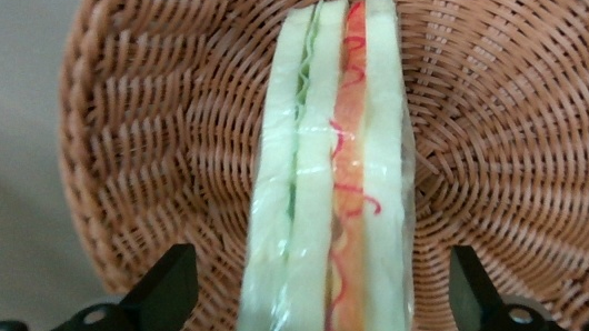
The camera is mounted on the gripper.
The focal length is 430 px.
Q1. Starting from the current fingertip position, how should the arm move in the gripper frame to reach the sandwich @ column 333, row 196?
A: 4 mm right; 31 mm up; 24 mm back B: 4 mm right; 31 mm down; 24 mm back
A1. A: 4 mm right; 31 mm up; 24 mm back

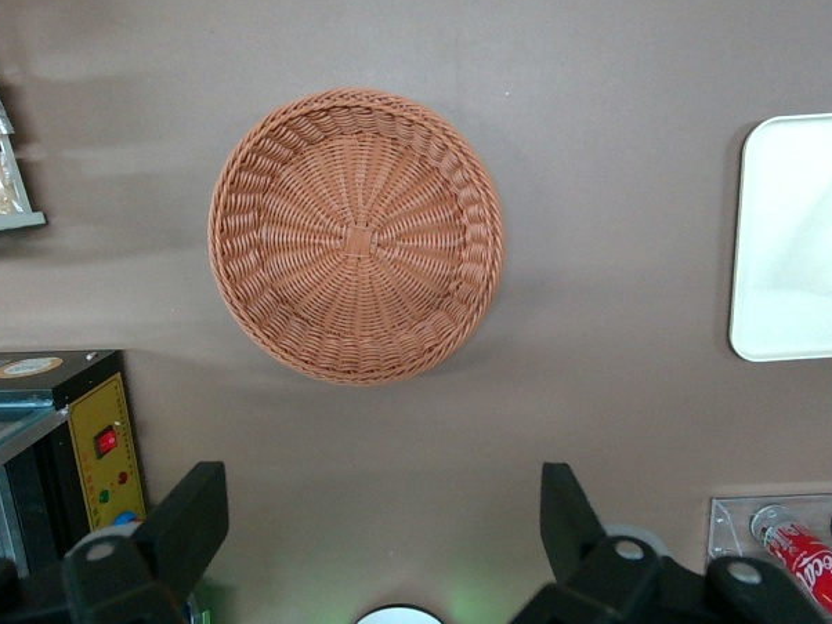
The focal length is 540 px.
Q2. Starting from the current fingertip position, how should the arm move in the gripper frame to reach the round reddish-brown basket @ column 355, row 236?
A: 62 mm left; 51 mm down; 421 mm forward B: 62 mm right; 51 mm down; 421 mm forward C: 62 mm right; 51 mm up; 421 mm forward D: 62 mm left; 51 mm up; 421 mm forward
A2. D: 62 mm left; 51 mm up; 421 mm forward

